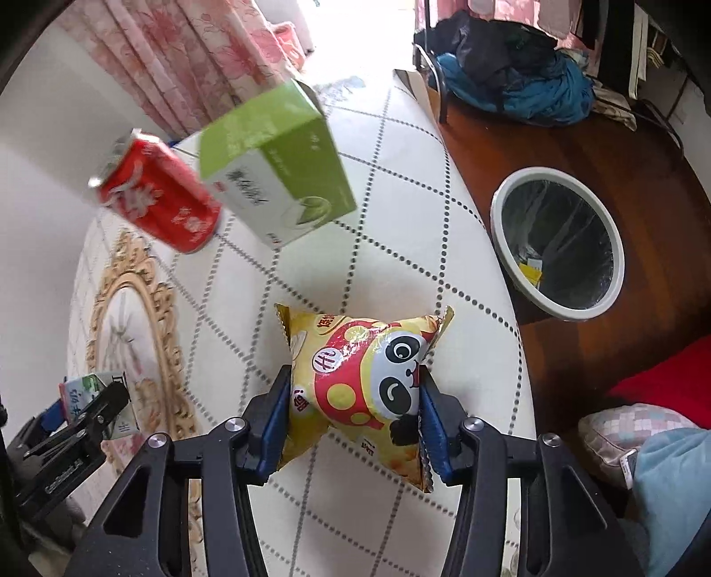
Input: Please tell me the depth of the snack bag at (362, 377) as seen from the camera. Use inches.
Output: ~3.6 in
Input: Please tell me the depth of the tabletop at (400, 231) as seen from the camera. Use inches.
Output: ~6.8 in
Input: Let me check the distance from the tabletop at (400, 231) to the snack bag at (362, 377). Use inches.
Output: ~4.4 in
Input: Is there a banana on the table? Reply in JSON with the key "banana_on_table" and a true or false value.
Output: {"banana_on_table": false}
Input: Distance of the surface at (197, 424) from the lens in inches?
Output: ~6.6 in
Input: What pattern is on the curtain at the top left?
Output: A pink and red floral pattern
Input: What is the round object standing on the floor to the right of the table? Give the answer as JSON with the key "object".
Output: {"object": "trash bin"}
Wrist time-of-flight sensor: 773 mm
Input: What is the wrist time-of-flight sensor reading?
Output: 773 mm
